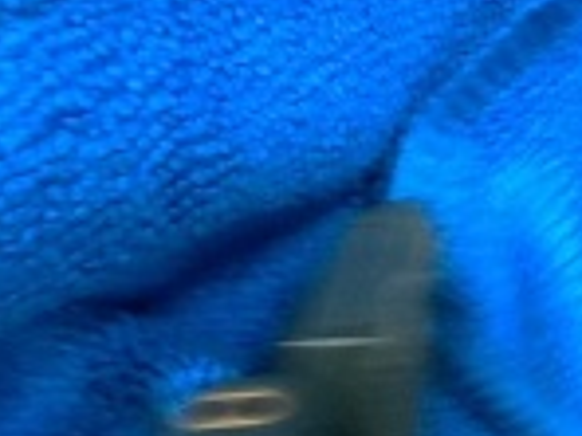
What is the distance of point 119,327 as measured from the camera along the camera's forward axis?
10.4 centimetres

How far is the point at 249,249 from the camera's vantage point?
0.108m

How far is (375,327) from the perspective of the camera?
0.266ft

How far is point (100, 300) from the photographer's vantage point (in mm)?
105

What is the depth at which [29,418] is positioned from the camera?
0.327 ft

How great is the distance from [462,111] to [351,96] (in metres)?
0.015

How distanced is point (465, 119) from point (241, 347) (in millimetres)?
42

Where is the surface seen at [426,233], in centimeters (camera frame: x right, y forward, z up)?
(1.6, 9.8, -0.2)

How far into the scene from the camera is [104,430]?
0.099 metres

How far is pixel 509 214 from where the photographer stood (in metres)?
0.105

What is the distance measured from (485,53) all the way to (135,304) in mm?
58

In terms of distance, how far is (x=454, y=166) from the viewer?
110 mm

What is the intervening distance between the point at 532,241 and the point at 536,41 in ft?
0.116

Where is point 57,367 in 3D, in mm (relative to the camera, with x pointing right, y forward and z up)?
(-25, 102, -17)

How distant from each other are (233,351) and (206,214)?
16mm

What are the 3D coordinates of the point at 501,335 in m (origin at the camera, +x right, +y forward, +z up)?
(0.024, 0.096, -0.014)

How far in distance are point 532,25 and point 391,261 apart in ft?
0.167

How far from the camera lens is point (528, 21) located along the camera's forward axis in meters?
0.123
